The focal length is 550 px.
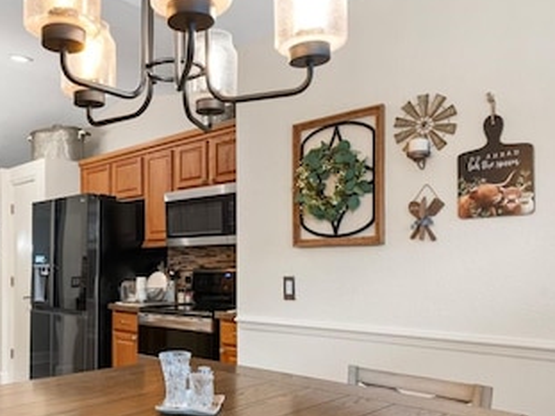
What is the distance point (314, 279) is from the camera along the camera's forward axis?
108 inches

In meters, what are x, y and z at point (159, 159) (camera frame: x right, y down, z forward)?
(-0.94, -0.38, 4.28)

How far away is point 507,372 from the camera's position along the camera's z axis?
7.24 feet

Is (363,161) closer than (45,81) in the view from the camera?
Yes

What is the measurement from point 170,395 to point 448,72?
5.93 feet

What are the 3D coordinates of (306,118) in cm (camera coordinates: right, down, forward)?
(12, -43, 284)

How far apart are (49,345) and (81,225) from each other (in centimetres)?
110

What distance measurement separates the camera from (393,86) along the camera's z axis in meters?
2.59

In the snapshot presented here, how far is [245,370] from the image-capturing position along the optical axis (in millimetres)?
1729

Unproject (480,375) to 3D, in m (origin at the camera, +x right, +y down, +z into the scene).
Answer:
(0.76, 0.66, 2.26)

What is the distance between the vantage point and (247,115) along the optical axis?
3.08 metres

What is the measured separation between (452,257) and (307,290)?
2.26 ft

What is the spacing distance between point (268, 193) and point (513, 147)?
1142 millimetres

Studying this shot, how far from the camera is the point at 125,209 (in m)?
4.36

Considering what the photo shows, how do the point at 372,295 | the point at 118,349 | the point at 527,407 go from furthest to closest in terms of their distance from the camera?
the point at 118,349
the point at 372,295
the point at 527,407

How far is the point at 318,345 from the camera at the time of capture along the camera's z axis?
2675 mm

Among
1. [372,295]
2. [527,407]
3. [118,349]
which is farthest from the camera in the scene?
[118,349]

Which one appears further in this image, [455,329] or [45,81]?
[45,81]

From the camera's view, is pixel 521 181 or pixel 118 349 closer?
pixel 521 181

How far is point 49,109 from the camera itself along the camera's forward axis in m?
5.14

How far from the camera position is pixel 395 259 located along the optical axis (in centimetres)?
251

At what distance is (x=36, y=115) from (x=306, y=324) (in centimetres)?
387

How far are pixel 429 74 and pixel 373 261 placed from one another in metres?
0.81
